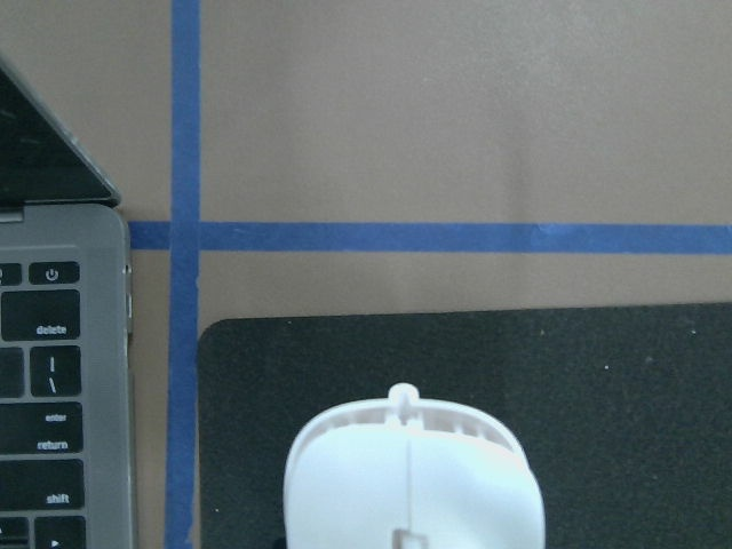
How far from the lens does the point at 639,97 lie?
7.09 inches

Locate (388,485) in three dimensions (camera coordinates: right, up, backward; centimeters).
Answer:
(0.5, -5.1, -13.0)

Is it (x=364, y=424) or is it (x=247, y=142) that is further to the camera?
(x=247, y=142)

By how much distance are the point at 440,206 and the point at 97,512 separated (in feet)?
0.502

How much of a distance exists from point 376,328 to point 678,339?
10.2 centimetres

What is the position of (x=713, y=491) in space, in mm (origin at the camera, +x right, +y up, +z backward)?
(117, -72, -177)

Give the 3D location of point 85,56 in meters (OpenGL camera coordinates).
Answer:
(-0.099, 0.077, -0.186)

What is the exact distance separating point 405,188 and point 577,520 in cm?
12.7

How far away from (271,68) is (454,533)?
156 millimetres

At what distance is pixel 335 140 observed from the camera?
0.183m

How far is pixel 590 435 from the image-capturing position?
0.179 metres

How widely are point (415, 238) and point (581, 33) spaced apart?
0.090 metres

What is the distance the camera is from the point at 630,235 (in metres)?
0.180

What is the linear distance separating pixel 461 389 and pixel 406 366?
20 millimetres

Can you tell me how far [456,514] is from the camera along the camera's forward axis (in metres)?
0.130

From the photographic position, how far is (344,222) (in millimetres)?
183

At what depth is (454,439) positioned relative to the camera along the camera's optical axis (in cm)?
13.0

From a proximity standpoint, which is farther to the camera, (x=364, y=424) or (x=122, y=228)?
(x=122, y=228)

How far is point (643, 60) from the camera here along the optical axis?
18.0 cm

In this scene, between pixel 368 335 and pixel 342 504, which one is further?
pixel 368 335

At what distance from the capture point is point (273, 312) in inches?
7.20
